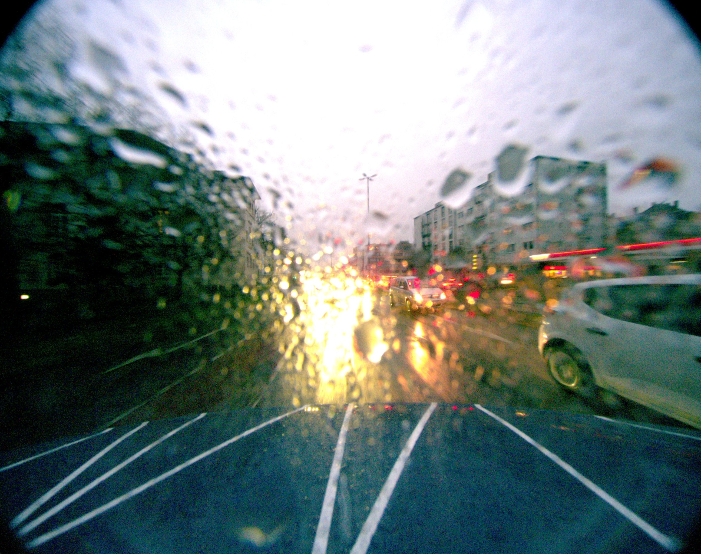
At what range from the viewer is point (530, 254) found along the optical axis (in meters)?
36.1

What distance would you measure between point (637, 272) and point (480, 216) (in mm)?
23655

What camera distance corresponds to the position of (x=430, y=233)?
204 feet

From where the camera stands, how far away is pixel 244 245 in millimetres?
27348

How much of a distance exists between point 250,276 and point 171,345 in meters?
23.4

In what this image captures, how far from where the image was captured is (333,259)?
13.8 metres

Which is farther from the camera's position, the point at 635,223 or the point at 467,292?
the point at 635,223

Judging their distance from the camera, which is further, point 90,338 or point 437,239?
point 437,239

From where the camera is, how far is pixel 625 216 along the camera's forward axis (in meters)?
71.1

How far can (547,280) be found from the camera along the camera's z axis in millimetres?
34292

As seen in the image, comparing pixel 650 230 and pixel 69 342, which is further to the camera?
pixel 650 230

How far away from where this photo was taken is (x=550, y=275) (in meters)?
34.8

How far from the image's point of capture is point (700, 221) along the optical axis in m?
59.9

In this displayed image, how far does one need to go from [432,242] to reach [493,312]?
55101 mm

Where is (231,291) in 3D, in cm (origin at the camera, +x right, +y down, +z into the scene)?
(-1322, 129, 2705)

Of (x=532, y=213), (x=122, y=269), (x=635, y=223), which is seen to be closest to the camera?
(x=122, y=269)

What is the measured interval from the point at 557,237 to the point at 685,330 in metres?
42.5

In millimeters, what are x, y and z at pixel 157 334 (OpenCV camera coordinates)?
(-6161, 1742, 7803)

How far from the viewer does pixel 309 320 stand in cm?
1032

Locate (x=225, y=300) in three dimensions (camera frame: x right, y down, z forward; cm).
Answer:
(-1028, 168, 2001)

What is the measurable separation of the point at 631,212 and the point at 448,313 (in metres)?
98.3

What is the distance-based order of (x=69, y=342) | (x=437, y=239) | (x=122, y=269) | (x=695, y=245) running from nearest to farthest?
(x=69, y=342), (x=122, y=269), (x=695, y=245), (x=437, y=239)

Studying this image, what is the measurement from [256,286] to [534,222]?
3999 cm
